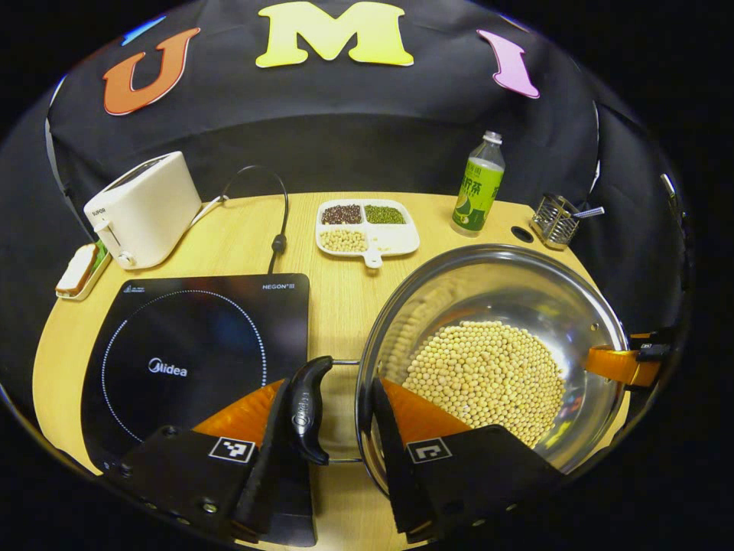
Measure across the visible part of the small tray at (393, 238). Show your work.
True size ≈ 15.3 cm
Edge pixels: (315, 233), (417, 233)
Size in the image = 417 - 315 = 102 px
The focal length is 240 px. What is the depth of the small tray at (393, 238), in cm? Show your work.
Depth = focal length · true size / size in the image = 240 · 15.3 / 102 = 36.0 cm
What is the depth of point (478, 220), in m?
0.326
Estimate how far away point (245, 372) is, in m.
0.175
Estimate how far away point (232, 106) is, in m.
0.347
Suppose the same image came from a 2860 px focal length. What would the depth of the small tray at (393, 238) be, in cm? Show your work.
Depth = focal length · true size / size in the image = 2860 · 15.3 / 102 = 429.0 cm
